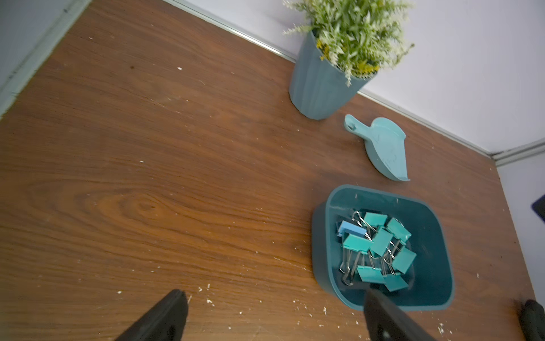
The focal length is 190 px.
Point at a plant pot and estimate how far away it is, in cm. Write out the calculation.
Pixel: (320, 93)
Endpoints: (295, 64), (344, 103)
Size in pixels = √((344 - 295)² + (103 - 64)²) = 63 px
True size ≈ 11.3 cm
Distance = focal length × true size / size in pixels = 190 × 11.3 / 63 = 34.1 cm
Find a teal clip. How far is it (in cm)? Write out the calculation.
Pixel: (394, 226)
Endpoints: (389, 221), (407, 239)
Size in pixels = √((407 - 389)² + (239 - 221)²) = 25 px
True size ≈ 5.2 cm
Distance = focal length × true size / size in pixels = 190 × 5.2 / 25 = 39.5 cm
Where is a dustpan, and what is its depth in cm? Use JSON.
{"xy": [383, 136], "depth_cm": 46.9}
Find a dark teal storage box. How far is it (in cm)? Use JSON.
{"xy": [428, 294], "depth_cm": 32.8}
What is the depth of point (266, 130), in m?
0.366
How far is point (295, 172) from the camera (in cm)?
35.9
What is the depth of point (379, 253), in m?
0.340
